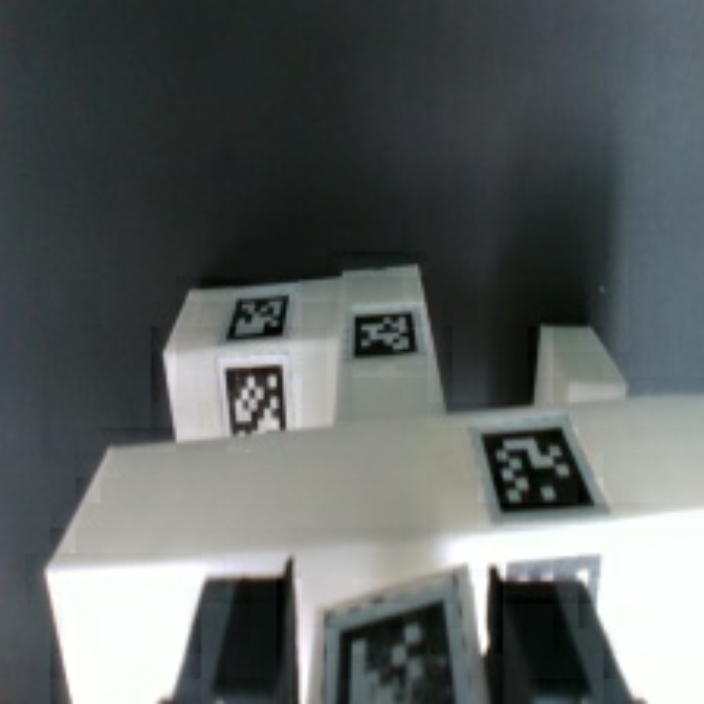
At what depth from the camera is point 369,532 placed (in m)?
0.106

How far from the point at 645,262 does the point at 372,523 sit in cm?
14.7

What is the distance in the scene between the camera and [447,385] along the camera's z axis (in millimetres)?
207

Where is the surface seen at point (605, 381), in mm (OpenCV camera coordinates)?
(85, 7, 172)

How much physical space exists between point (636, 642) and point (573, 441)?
0.027 m

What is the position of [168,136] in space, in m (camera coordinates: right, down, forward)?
(-0.070, -0.044, 0.185)

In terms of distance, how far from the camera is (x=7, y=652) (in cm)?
23.7

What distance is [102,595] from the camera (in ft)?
0.348

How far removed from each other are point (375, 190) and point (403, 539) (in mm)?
102

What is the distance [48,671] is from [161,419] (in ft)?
0.330

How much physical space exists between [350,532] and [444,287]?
0.105 meters

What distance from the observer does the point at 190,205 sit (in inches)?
7.49

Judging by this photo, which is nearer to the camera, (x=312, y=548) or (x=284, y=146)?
(x=312, y=548)

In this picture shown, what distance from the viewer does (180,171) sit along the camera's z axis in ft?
0.615

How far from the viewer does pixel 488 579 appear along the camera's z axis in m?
0.096

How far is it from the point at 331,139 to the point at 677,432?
4.78 inches

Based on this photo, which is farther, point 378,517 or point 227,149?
point 227,149

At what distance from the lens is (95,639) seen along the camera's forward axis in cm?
10.8

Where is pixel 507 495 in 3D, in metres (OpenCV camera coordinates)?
(0.033, 0.019, 0.110)

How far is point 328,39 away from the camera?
0.581 ft

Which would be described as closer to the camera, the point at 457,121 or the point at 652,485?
the point at 652,485
